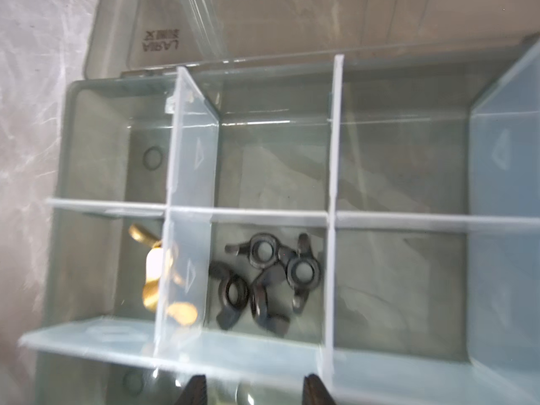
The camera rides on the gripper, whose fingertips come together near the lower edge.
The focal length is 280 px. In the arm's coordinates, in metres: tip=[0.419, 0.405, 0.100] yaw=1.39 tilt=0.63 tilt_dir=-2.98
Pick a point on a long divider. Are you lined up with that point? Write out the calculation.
Long divider: pixel (253, 359)
Spot straight below the gripper: (265, 364)
Offset right in the picture ≈ -0.008 m
Offset up in the picture ≈ -0.001 m
Picture right, in the arm's axes = (cos(yaw), sin(yaw)) = (cos(1.39), sin(1.39)) = (0.180, 0.984)
Picture up, in the arm's axes = (-sin(yaw), cos(yaw)) = (-0.984, 0.180)
Move = offset right * picture right + offset up * picture up = -0.008 * (0.180, 0.984) + (-0.001) * (-0.984, 0.180) = (0.000, -0.008) m
Target = tip + move = (0.419, 0.405) + (0.000, -0.008) = (0.419, 0.397) m
Length of the move = sqrt(0.000^2 + (-0.008)^2) = 0.008 m
Lined up (within 0.02 m)? 0.008 < 0.02, so yes
